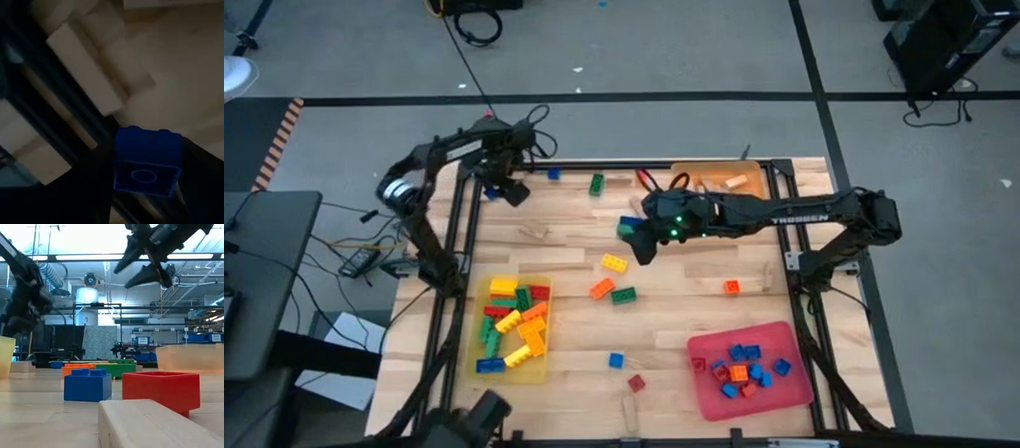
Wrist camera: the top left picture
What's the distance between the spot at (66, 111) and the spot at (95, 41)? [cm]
7.9
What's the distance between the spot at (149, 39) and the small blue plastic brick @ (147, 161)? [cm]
9.2
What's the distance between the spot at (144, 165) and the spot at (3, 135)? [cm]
24.0
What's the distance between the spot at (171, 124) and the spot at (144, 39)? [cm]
7.6
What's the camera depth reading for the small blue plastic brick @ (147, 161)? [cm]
8.7
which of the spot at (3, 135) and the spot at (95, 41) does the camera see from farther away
spot at (3, 135)
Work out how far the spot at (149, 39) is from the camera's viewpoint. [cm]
14.1
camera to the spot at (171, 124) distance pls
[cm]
17.4
